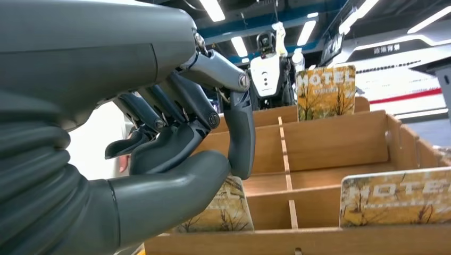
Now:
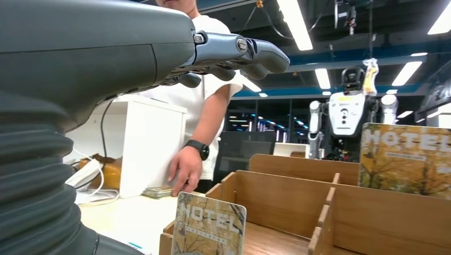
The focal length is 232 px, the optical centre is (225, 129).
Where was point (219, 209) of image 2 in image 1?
moved
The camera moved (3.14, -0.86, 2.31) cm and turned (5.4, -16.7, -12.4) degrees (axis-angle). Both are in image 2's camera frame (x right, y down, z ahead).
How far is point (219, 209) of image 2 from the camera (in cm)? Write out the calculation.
Same point in image 1: it moved, so can't triangulate
Depth by eye ~ 13.8 cm
